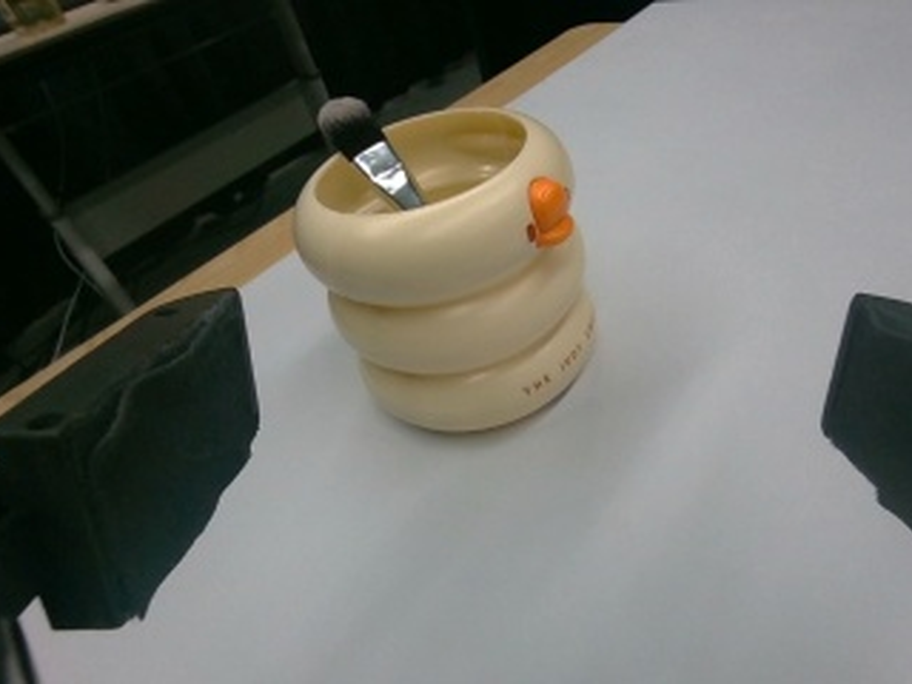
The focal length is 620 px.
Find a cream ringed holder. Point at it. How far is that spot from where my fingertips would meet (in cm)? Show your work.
Where the fingertips would meet: at (551, 353), depth ≈ 11.2 cm
Cream ringed holder: at (454, 286), depth ≈ 19.7 cm
Forward = object depth − fingertip depth = 19.7 − 11.2 = 8.5 cm
Right of the fingertips ≈ -2.3 cm
Down from the fingertips ≈ -2.0 cm
Distance = √(forward² + right² + down²) = √(8.5² + (-2.3)² + (-2.0)²) = 9.0 cm
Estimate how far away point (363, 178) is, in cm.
25.3
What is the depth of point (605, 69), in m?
0.530
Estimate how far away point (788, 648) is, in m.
0.165
